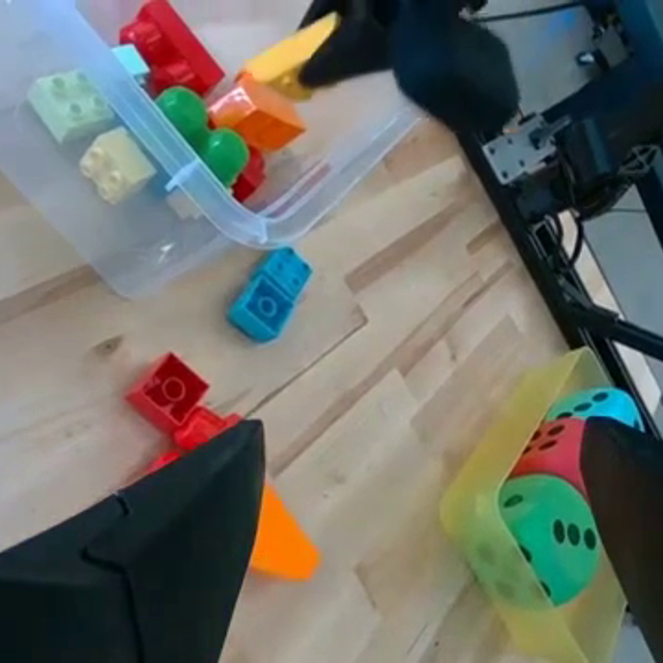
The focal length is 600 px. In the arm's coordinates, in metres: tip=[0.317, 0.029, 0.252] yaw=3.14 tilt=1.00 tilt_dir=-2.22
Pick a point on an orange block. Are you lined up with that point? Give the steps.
Orange block: pixel (249, 109)
Going straight down, the gripper lands at: (29, 527)
Offset right in the picture ~ 0.057 m
Offset up in the picture ~ 0.245 m
Picture right, in the arm's axes = (cos(yaw), sin(yaw)) = (cos(3.14), sin(3.14)) = (-1.000, 0.002)
Picture up, in the arm's axes = (-sin(yaw), cos(yaw)) = (-0.002, -1.000)
Move = offset right * picture right + offset up * picture up = 0.057 * (-1.000, 0.002) + 0.245 * (-0.002, -1.000) = (-0.057, -0.245) m
New position = tip + move = (0.317, 0.029) + (-0.057, -0.245) = (0.260, -0.216) m
Distance to move = sqrt((-0.057)**2 + (-0.245)**2) = 0.252 m
Lined up (within 0.02 m)? 0.252 >= 0.02, so no
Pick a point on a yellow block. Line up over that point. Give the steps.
Yellow block: pixel (273, 67)
Going straight down, the gripper lands at: (29, 527)
Offset right in the picture ~ 0.055 m
Offset up in the picture ~ 0.258 m
Picture right, in the arm's axes = (cos(yaw), sin(yaw)) = (cos(3.14), sin(3.14)) = (-1.000, 0.002)
Picture up, in the arm's axes = (-sin(yaw), cos(yaw)) = (-0.002, -1.000)
Move = offset right * picture right + offset up * picture up = 0.055 * (-1.000, 0.002) + 0.258 * (-0.002, -1.000) = (-0.056, -0.258) m
New position = tip + move = (0.317, 0.029) + (-0.056, -0.258) = (0.261, -0.229) m
Distance to move = sqrt((-0.056)**2 + (-0.258)**2) = 0.264 m
Lined up already (within 0.02 m)? 0.264 >= 0.02, so no
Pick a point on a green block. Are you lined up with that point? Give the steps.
Green block: pixel (69, 104)
Going straight down, the gripper lands at: (29, 527)
Offset right in the picture ~ -0.043 m (measured in the arm's xy plane; from this camera angle, the point appears right of the landing spot)
Offset up in the picture ~ 0.167 m
Picture right, in the arm's axes = (cos(yaw), sin(yaw)) = (cos(3.14), sin(3.14)) = (-1.000, 0.002)
Picture up, in the arm's axes = (-sin(yaw), cos(yaw)) = (-0.002, -1.000)
Move = offset right * picture right + offset up * picture up = -0.043 * (-1.000, 0.002) + 0.167 * (-0.002, -1.000) = (0.043, -0.167) m
New position = tip + move = (0.317, 0.029) + (0.043, -0.167) = (0.360, -0.138) m
Distance to move = sqrt(0.043**2 + (-0.167)**2) = 0.172 m
Lined up (within 0.02 m)? 0.172 >= 0.02, so no
